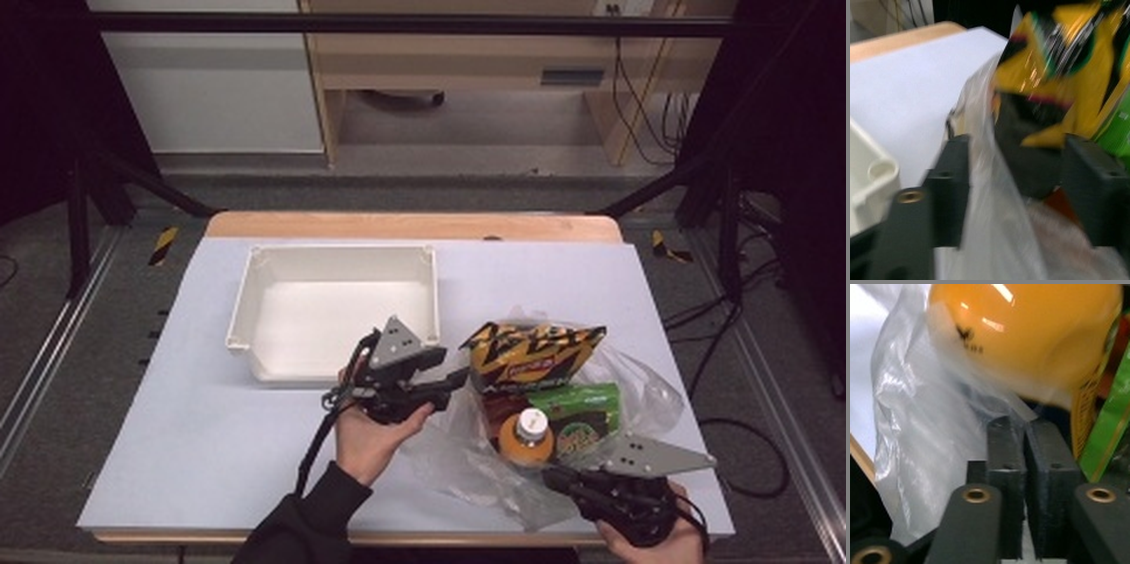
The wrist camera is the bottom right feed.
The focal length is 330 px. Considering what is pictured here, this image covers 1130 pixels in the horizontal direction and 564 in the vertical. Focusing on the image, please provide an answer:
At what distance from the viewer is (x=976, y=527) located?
2.41 inches

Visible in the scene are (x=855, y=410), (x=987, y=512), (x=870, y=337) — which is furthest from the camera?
(x=870, y=337)

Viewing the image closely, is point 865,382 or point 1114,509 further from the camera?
point 865,382

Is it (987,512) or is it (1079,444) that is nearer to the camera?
(987,512)

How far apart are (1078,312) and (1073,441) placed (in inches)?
2.31

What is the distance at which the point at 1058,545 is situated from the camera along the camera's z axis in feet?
0.261

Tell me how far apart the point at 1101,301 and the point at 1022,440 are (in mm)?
44

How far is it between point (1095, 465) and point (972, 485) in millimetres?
84

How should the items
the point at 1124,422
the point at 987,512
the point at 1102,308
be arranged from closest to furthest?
the point at 987,512
the point at 1102,308
the point at 1124,422

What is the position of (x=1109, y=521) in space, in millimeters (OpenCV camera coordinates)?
(23, 19, 63)

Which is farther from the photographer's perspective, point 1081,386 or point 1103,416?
point 1103,416

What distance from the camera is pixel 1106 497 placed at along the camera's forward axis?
72 millimetres

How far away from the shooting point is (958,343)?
3.61 inches

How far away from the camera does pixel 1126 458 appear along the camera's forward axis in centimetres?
13.5

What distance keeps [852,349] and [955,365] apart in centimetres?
27.8

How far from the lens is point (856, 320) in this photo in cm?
35.2

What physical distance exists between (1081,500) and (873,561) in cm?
4.3

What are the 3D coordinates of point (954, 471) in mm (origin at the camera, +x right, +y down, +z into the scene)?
(-16, 21, 141)

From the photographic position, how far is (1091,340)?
9.0cm

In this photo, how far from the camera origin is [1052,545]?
79 mm

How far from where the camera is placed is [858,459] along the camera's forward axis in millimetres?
259

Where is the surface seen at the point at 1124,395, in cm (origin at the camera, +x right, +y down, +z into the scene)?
(5.4, -1.2, 13.1)
